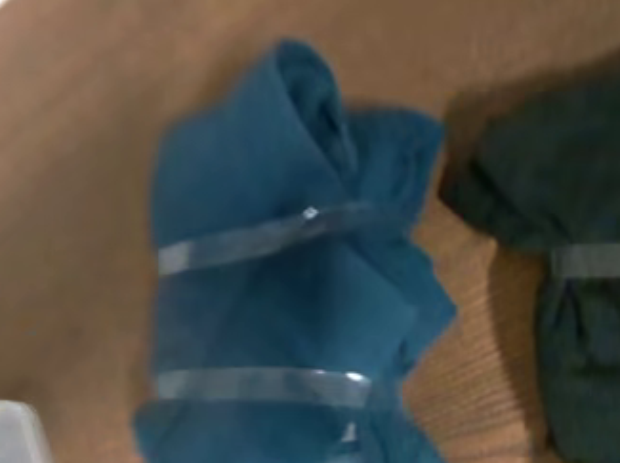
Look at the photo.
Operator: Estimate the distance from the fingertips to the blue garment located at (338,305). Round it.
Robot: 0.15 m
